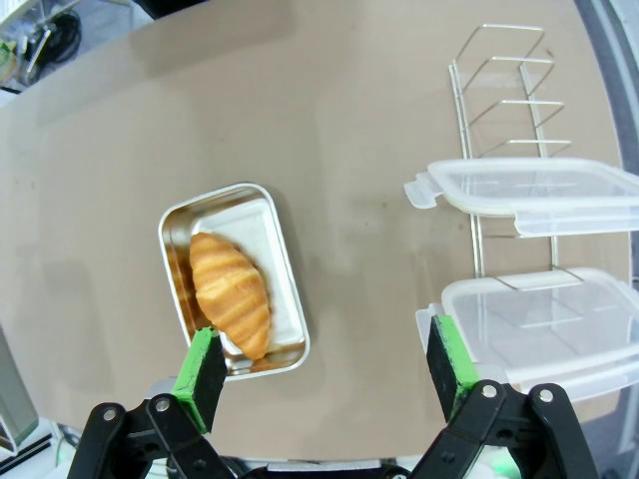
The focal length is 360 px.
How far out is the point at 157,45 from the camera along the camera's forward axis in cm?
39.7

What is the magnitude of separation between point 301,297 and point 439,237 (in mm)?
160

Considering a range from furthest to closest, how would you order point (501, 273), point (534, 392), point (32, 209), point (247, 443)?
point (32, 209), point (247, 443), point (501, 273), point (534, 392)

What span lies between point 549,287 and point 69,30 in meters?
2.39

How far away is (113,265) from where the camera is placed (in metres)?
0.42

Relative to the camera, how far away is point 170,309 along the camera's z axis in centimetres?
41.1

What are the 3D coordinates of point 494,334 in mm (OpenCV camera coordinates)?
(139, 68, 258)

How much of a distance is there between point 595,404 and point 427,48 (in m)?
0.48

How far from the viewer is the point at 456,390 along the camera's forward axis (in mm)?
94

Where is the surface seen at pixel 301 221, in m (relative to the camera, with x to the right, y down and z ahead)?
(-0.019, -0.028, 0.380)

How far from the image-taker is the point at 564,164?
30.7 centimetres

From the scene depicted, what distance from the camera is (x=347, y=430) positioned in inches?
15.22

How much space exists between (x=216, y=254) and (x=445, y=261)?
0.23m

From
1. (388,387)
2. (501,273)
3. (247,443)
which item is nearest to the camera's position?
(501,273)

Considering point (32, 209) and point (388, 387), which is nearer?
point (388, 387)

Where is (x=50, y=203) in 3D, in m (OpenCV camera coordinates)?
(-0.403, -0.068, 0.438)

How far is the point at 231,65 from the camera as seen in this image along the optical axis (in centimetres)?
38.3

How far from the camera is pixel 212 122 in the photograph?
15.35 inches

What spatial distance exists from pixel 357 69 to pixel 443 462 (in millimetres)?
382

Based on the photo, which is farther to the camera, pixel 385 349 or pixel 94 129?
pixel 94 129

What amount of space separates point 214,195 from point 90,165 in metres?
0.23

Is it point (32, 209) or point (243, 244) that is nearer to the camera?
point (243, 244)

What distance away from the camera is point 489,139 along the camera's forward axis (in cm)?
34.4
